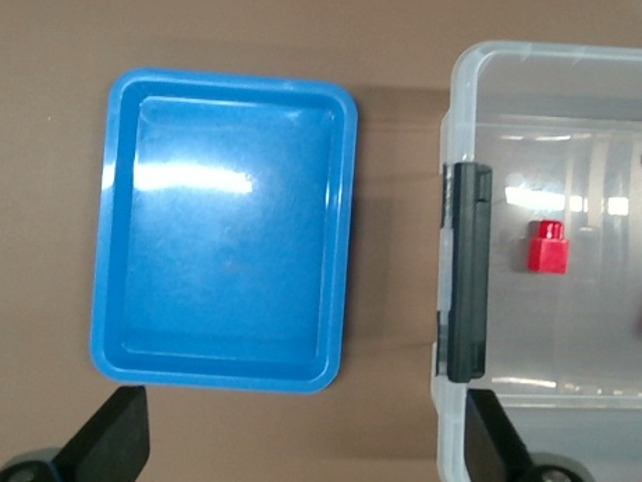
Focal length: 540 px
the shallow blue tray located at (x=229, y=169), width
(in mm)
263
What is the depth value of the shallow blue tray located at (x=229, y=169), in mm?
597
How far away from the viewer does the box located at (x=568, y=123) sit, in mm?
611
